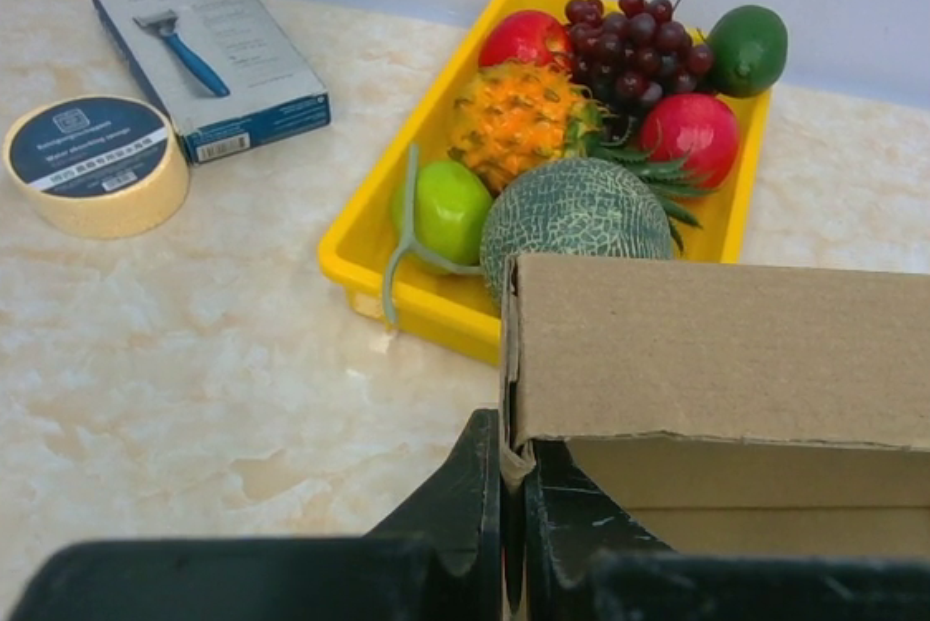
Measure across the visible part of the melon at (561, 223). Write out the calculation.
Real span ≈ 10.4 cm
Edges: (481, 245), (655, 198)
Span in the image = sqrt((655 - 481)^2 + (245 - 198)^2) = 180 px
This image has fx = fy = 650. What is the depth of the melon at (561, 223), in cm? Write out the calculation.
Depth = focal length * real span / span in the image = 650 * 10.4 / 180 = 37.6 cm
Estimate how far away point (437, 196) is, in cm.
41.2
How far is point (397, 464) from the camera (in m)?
0.387
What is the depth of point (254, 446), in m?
0.380
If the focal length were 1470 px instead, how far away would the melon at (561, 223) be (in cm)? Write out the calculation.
Depth = focal length * real span / span in the image = 1470 * 10.4 / 180 = 84.9 cm
